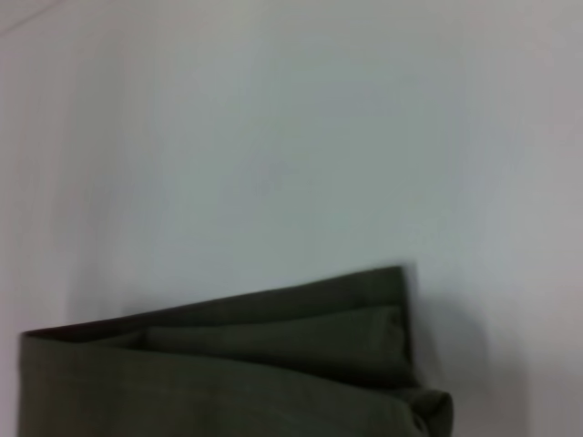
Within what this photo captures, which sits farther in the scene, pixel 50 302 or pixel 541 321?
pixel 50 302

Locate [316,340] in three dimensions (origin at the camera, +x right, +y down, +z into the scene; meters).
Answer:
(0.009, 0.054, 0.248)

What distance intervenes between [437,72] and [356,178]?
0.060 metres

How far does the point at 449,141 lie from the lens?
0.793 feet

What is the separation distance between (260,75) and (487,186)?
0.485ft

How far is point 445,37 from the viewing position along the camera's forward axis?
252mm

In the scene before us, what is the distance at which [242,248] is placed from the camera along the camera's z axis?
300 mm

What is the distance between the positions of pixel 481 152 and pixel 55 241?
0.307 metres

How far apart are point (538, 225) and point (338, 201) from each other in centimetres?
9.2

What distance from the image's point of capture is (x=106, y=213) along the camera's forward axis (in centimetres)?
37.5

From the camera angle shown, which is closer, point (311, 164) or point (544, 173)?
point (544, 173)

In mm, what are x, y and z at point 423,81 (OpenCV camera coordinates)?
(58, -63, 254)

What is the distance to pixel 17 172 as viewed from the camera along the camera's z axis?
44.7 centimetres

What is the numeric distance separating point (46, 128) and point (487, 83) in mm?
340

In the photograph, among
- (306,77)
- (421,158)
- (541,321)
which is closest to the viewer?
(541,321)

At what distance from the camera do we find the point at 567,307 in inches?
8.06

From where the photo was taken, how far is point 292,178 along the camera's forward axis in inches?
11.34

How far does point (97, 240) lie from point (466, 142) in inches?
10.01

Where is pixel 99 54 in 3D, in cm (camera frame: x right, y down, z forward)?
(-14.5, -12.2, 41.0)

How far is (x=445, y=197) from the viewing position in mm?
238

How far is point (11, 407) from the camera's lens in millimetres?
392

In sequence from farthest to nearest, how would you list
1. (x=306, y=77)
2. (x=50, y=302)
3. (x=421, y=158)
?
(x=50, y=302) → (x=306, y=77) → (x=421, y=158)
